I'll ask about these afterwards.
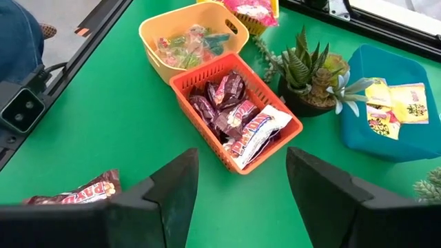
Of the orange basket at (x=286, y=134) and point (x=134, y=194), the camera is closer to point (x=134, y=194).
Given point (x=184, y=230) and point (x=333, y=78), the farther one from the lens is point (x=333, y=78).
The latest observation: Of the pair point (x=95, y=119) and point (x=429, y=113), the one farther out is point (x=429, y=113).
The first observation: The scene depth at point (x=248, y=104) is 31.9 cm.
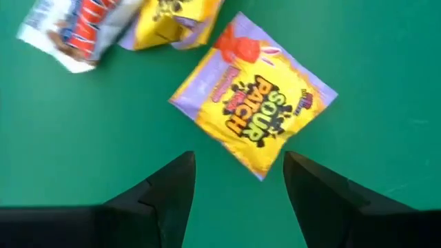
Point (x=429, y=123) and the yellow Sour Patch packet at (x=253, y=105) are 11.3 cm apart.
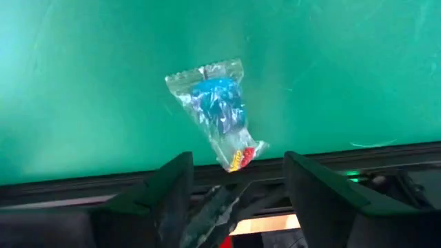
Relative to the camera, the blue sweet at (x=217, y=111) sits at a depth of 12.7 cm.
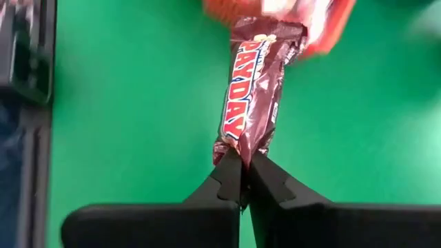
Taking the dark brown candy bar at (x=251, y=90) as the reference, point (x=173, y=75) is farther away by 13.6 cm.
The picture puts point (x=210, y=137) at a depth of 22.7 cm.
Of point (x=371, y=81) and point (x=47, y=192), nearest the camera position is point (x=47, y=192).
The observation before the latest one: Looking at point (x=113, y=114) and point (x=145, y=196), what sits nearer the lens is point (x=145, y=196).
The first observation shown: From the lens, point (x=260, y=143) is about 28.4 cm away.
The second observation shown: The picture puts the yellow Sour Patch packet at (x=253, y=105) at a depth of 13.6 cm.
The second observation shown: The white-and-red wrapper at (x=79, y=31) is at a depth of 13.4 cm.
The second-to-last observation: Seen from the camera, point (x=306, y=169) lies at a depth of 8.6 cm.
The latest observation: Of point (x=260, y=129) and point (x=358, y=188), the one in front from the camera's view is point (x=260, y=129).
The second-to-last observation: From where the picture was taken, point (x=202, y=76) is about 11.8 cm away.
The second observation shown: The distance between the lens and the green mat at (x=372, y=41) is 13.8 cm.
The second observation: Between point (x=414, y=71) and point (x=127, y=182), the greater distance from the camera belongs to point (x=127, y=182).
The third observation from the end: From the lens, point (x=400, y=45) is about 13.6 cm away.
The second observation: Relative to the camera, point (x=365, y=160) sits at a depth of 14.7 cm.
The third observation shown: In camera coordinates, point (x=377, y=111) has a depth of 14.5 cm.
